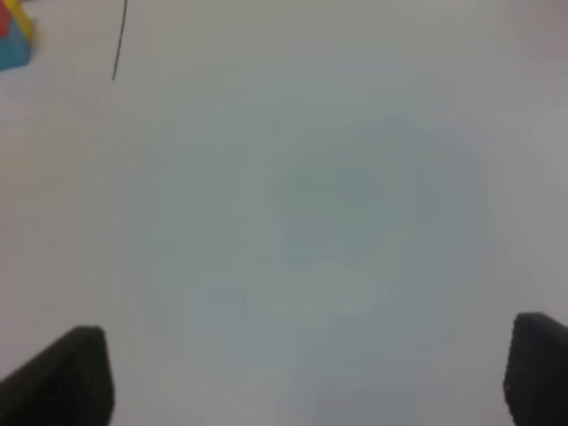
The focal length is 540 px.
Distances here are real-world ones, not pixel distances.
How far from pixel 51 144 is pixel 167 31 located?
19.1 centimetres

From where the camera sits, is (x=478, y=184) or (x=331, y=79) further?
(x=331, y=79)

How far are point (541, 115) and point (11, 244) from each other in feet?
1.528

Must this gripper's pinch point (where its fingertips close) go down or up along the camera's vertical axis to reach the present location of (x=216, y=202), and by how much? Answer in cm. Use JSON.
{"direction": "up", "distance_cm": 3.9}

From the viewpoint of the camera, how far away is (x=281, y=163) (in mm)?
475

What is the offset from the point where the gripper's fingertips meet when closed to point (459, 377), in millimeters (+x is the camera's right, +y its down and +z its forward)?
(108, 75, 228)

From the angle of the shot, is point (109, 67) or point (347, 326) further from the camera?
point (109, 67)

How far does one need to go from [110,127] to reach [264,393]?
30.8 cm

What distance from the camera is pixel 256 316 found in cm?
38.9

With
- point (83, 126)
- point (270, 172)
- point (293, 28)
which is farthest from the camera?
point (293, 28)

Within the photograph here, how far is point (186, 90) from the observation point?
550 millimetres

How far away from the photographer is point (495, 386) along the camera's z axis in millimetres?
343

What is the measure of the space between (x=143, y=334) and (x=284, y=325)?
10.2cm

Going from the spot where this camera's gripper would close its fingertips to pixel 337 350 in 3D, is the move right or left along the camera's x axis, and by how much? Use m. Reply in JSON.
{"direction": "right", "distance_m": 0.033}

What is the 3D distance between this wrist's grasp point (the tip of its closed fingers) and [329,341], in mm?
259

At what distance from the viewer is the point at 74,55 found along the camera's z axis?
1.986ft

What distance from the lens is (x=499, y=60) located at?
0.527 m

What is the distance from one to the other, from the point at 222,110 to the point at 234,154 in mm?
62

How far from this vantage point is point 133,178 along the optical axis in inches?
19.01

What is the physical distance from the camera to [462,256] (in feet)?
1.317

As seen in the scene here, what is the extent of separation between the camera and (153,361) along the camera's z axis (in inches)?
14.82

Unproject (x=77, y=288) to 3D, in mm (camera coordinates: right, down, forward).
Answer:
(-160, 58, 419)

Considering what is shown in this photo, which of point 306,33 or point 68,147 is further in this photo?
point 306,33

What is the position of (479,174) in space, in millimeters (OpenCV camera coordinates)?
(158, -32, 445)

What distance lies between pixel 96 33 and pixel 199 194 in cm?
29.0

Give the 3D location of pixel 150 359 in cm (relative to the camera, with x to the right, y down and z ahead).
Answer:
(-9.4, 10.1, 37.7)

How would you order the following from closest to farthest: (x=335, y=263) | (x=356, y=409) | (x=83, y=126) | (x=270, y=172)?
(x=356, y=409) < (x=335, y=263) < (x=270, y=172) < (x=83, y=126)
